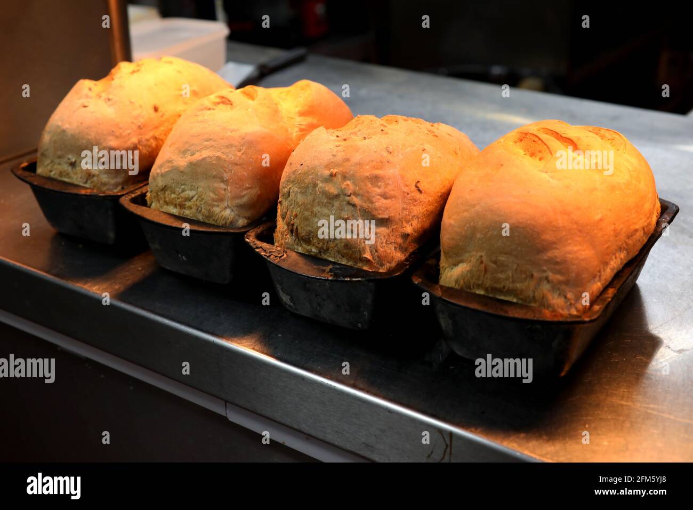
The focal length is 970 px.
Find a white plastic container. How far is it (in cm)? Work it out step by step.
Location: (180, 40)
Opposite edges: (130, 36), (225, 44)
Apparent span = √((225 − 130)² + (44 − 36)²) = 95 px
True span ≈ 15.7 cm
Distance from the camera = focal length × true span / apparent span = 970 × 15.7 / 95 = 160.3 cm
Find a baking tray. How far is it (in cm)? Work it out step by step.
Location: (528, 322)
Opposite edges: (443, 332), (632, 286)
Apparent span = √((632 − 443)² + (332 − 286)²) = 195 px
True span ≈ 15.3 cm
Distance from the camera = focal length × true span / apparent span = 970 × 15.3 / 195 = 76.1 cm
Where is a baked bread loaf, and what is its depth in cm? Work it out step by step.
Location: (548, 216)
Opposite edges: (440, 265), (650, 170)
Apparent span = √((650 − 440)² + (265 − 170)²) = 230 px
True span ≈ 18.4 cm
Distance from the camera = focal length × true span / apparent span = 970 × 18.4 / 230 = 77.6 cm
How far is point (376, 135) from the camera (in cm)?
85.1
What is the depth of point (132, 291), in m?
0.939
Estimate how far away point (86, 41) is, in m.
1.283
